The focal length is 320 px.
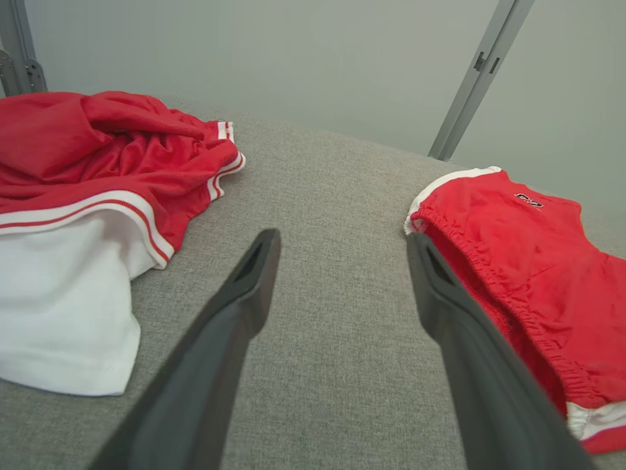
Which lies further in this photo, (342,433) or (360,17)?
(360,17)

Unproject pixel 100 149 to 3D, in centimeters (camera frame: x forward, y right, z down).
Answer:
(22.7, -15.0, -6.1)

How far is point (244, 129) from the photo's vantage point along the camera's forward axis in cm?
38.2

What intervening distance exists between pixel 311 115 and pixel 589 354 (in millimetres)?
666

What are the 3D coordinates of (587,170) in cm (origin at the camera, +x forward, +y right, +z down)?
(77.7, 73.4, -17.1)

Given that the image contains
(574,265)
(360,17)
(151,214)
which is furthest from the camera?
(360,17)

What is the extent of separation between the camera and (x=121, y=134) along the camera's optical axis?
9.48 inches

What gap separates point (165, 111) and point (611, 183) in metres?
1.080

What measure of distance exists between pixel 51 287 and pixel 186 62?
662mm

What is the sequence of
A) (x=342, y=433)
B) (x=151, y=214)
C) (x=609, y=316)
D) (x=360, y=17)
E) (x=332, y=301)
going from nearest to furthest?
(x=342, y=433), (x=151, y=214), (x=332, y=301), (x=609, y=316), (x=360, y=17)

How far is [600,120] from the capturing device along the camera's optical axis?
694 millimetres

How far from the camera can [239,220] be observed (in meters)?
0.256

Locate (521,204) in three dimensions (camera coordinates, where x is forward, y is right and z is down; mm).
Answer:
(356, 248, -36)

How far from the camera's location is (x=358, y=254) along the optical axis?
10.03 inches

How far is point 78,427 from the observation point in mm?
149

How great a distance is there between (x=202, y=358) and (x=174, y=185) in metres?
0.182

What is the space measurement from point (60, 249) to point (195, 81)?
642 millimetres

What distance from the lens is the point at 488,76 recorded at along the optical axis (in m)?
0.658

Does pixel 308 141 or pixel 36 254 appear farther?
pixel 308 141

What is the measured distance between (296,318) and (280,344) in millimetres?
20

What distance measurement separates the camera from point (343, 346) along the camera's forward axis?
0.199m

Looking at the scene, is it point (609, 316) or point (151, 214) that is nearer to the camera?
point (151, 214)

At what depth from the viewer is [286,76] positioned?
2.236ft
